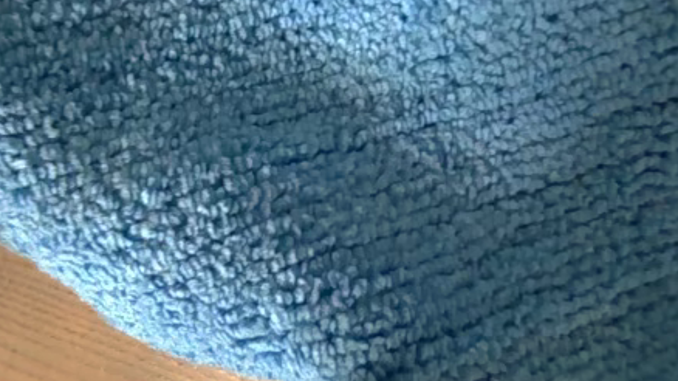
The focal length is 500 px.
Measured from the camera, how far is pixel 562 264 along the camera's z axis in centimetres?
7.3

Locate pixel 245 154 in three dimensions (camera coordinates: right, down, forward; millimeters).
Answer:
(-14, -6, 79)

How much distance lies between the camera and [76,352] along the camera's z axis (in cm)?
14.7

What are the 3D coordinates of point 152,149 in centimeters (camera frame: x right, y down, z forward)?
(-2.9, -0.6, 8.0)

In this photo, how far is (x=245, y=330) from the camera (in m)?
0.080

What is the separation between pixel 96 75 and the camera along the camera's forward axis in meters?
0.081

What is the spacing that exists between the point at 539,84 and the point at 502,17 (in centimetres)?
1.1

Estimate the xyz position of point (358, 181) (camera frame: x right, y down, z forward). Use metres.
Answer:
(0.003, -0.001, 0.078)

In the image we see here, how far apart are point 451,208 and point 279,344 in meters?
0.035

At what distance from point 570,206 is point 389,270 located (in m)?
0.029

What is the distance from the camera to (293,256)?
0.255 feet

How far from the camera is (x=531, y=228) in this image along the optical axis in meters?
0.075

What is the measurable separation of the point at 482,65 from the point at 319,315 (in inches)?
1.75

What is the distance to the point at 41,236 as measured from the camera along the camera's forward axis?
0.082 meters

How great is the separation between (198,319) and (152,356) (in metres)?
0.067

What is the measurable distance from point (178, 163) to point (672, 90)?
0.073m

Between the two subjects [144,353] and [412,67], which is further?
[144,353]

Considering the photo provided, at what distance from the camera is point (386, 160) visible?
0.256 feet

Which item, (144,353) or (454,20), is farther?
(144,353)

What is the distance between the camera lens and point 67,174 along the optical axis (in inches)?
3.15

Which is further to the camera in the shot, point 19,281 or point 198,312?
point 19,281
